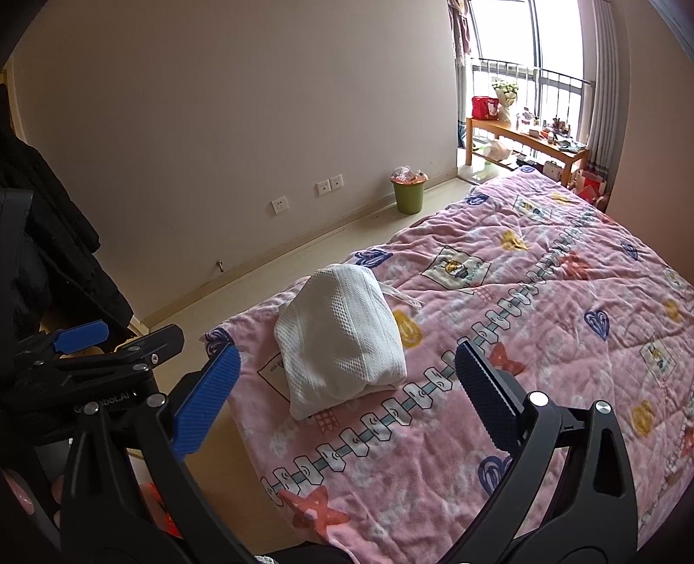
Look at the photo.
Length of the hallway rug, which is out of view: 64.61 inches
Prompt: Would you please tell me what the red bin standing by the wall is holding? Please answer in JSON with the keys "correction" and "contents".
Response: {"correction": "The bin by the wall is green, not red.", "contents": "what looks like a plastic bag or liner"}

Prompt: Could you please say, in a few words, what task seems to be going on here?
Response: Handling a white cloth on a bed

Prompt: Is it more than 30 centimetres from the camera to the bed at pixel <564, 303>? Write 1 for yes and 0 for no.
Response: 1

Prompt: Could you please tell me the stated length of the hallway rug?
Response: The hallway rug is stated to be 64.61 inches long.

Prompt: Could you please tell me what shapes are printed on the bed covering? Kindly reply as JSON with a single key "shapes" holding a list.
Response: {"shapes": ["hearts", "starfish"]}

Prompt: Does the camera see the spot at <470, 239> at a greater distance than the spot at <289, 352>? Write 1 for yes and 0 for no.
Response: 1

